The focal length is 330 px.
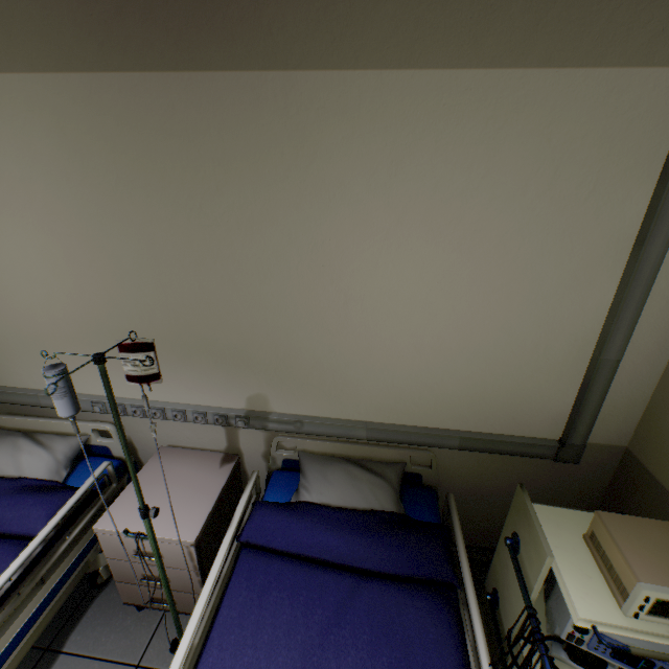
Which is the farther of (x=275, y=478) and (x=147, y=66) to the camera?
(x=275, y=478)

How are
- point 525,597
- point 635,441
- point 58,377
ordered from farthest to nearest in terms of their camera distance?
1. point 635,441
2. point 525,597
3. point 58,377

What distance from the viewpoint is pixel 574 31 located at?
113 cm

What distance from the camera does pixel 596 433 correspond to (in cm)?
174

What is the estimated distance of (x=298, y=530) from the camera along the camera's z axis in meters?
1.58

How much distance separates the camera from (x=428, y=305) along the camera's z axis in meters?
1.57

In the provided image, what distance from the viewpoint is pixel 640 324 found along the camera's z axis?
1.49 m

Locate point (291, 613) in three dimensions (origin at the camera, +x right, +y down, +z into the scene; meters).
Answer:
(-0.17, 1.11, 1.33)

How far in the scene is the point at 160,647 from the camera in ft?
5.70

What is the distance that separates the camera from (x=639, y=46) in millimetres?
1128

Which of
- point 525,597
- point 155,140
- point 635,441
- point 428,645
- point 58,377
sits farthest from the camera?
point 635,441

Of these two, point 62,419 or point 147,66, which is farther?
point 62,419

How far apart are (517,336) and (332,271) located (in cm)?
92

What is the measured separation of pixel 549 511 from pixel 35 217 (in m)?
2.55

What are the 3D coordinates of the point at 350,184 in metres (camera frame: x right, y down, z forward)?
(0.07, -0.63, 1.41)

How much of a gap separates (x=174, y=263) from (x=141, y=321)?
0.40m

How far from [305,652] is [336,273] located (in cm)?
149

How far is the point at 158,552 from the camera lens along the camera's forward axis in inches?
46.7

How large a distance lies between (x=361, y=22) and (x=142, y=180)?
1.09m

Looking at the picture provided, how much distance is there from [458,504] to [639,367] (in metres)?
1.21

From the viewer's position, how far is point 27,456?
1863mm

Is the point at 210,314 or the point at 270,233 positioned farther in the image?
the point at 210,314

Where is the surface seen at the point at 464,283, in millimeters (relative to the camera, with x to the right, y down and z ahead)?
(588, -229, 1512)
